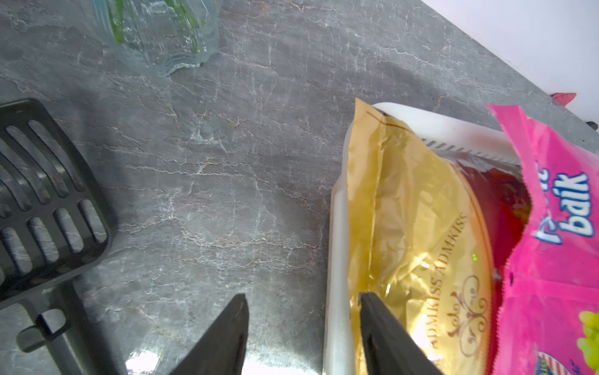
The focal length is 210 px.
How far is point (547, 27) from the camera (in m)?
0.327
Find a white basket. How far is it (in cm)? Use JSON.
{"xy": [446, 133], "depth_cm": 16.2}
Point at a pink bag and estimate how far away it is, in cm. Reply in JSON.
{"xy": [547, 336], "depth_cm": 13.1}
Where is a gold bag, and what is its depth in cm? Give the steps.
Pixel: (421, 259)
Endpoints: (349, 237), (488, 236)
Apparent size = sqrt((488 - 349)^2 + (237 - 236)^2) = 139 px
Actual size ≈ 8.3 cm
Depth = focal length * actual size / apparent size = 210 * 8.3 / 139 = 12.5 cm
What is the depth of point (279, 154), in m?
0.227
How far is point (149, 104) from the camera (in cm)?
19.5
